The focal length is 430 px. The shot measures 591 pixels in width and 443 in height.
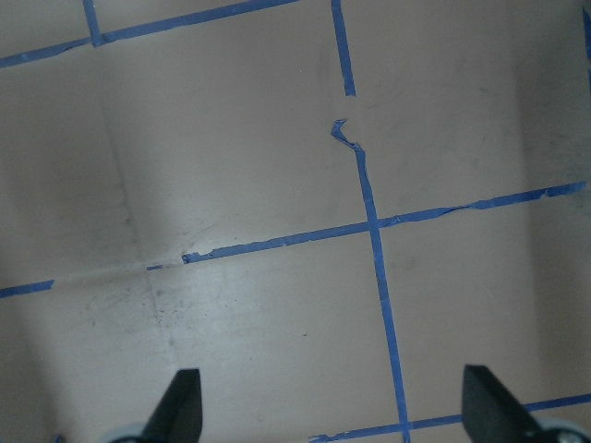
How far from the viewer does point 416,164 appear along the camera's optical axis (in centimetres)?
44.0

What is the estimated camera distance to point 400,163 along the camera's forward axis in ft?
1.45

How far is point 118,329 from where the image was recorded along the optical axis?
48.3 cm

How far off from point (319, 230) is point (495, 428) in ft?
1.12

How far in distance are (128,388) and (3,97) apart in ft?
1.14

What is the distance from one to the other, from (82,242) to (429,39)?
0.42 metres

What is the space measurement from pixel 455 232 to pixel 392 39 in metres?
0.21

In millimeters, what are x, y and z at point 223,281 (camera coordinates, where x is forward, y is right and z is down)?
(469, -86, 70)

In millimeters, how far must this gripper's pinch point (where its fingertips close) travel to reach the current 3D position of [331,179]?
304

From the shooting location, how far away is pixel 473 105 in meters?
0.43

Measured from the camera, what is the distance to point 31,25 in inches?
16.81

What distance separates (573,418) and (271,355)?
35.4 centimetres

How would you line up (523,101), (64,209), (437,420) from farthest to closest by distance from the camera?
(437,420), (64,209), (523,101)

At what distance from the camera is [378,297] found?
0.47 m

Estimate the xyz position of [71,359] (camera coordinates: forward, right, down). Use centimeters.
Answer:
(49.1, -26.5, 16.3)

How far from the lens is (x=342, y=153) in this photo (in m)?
0.44

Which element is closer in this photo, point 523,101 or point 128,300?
point 523,101

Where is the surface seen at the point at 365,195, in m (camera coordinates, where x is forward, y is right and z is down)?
(0.448, 0.067, -0.025)

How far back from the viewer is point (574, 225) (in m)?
0.45

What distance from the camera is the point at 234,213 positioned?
0.46m

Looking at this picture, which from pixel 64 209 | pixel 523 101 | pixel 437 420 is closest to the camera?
pixel 523 101

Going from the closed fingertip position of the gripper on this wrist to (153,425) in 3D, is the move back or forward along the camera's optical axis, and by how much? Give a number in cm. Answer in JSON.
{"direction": "back", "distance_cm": 4.9}

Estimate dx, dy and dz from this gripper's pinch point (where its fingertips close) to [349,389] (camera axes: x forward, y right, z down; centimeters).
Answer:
(32.7, 4.4, 13.5)

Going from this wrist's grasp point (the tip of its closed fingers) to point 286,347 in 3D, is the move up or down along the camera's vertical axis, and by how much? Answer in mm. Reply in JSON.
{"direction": "down", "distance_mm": 85}

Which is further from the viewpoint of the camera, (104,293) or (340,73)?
(104,293)

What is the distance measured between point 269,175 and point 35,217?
0.852 ft

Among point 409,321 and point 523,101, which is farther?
point 409,321
